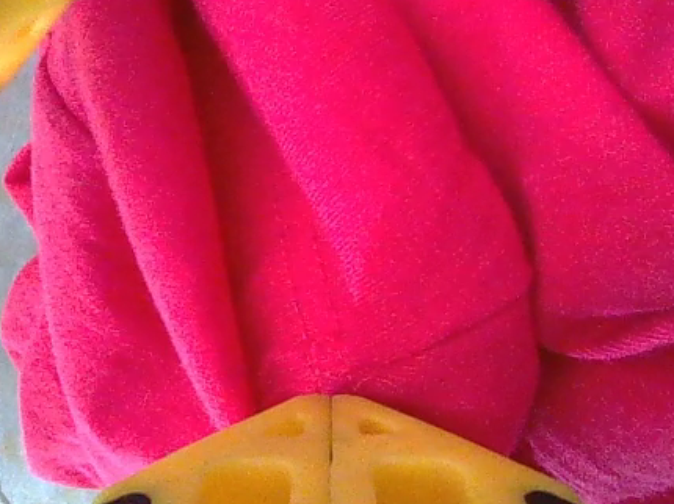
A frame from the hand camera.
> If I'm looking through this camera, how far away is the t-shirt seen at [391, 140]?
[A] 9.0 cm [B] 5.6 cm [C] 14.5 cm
A
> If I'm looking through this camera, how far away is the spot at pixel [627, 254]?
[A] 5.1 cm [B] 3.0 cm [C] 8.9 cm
C
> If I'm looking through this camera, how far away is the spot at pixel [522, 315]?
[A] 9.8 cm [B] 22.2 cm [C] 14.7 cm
A
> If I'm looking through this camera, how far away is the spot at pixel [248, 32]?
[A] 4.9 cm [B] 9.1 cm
B
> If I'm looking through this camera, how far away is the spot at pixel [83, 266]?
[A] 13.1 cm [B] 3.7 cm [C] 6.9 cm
A
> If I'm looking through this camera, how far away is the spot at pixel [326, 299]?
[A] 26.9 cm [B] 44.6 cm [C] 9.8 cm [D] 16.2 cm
C
